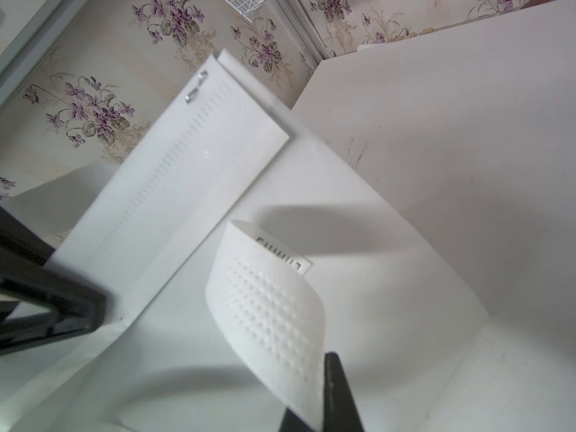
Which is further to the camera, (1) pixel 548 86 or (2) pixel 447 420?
(1) pixel 548 86

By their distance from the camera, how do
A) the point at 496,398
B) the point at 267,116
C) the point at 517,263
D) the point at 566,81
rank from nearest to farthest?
the point at 267,116
the point at 496,398
the point at 517,263
the point at 566,81

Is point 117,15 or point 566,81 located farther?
point 117,15

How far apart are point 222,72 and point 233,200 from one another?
0.046m

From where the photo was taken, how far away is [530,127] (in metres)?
0.253

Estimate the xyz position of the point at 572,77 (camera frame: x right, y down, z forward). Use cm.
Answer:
(30.4, -13.8, 24.7)

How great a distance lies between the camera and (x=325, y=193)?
0.380 ft

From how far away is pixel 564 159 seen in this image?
0.722 feet

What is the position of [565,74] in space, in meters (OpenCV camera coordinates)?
(0.302, -0.144, 0.253)

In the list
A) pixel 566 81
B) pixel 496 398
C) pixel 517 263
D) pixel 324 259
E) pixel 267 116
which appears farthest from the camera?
pixel 566 81

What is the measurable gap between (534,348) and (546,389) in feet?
0.083

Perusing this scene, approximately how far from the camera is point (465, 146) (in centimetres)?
29.5

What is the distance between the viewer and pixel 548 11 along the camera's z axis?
0.302m

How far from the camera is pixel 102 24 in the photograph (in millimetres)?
485

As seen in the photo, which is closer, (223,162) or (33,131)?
(223,162)

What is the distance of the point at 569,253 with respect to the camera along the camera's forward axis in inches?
7.48

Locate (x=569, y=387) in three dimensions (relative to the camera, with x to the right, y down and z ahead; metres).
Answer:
(0.196, 0.112, 0.161)

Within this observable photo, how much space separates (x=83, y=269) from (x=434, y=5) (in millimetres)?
589

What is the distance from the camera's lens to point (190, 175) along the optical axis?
112 mm

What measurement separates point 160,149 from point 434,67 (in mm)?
443

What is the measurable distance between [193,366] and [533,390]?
23.5cm

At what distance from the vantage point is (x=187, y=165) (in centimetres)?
11.1

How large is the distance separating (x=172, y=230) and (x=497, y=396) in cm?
25.3
